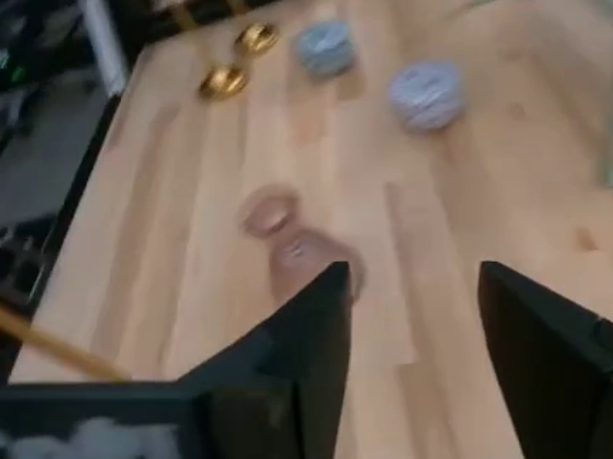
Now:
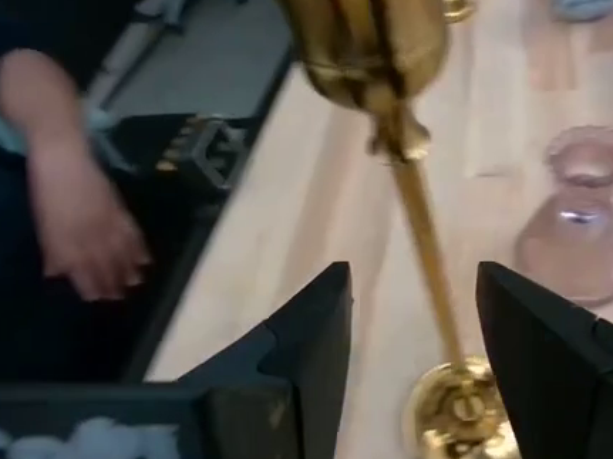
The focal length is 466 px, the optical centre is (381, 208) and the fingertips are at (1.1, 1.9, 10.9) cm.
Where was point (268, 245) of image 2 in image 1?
[74, 339]
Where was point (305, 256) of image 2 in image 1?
[107, 341]
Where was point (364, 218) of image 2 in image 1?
[154, 296]
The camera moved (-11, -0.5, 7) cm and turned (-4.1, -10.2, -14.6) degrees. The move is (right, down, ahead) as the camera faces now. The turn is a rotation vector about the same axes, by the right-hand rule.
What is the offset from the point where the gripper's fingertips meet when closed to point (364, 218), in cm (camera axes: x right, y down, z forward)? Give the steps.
Match in image 1: (154, 296)
Lens distortion: small
Corrected for the turn = (154, 296) rotated by (4.1, 10.2, 14.6) degrees = (240, 212)
Disparity in x = 240 − 364 = -124 px
Pixels from centre = 240 − 381 = -141 px
Depth = (focal length × move right − pixels from centre × move ahead) / disparity = (466 × (-11) − (-141) × 7) / (-124) = (-5126 − (-987)) / (-124) = -4139 / (-124) = 33.4 cm
Right of the camera = (x − centre x) × depth / focal length = (364 − 381) × 33.4 / 466 = -1.2 cm
Down from the camera = (y − centre y) × depth / focal length = (218 − 208) × 33.4 / 466 = 0.7 cm
From the fingertips = (right, down, depth) − fingertips = (-1.2, 0.7, 33.4) − (1.1, 1.9, 10.9) = (-2.3, -1.2, 22.5) cm
Between the fingers? no
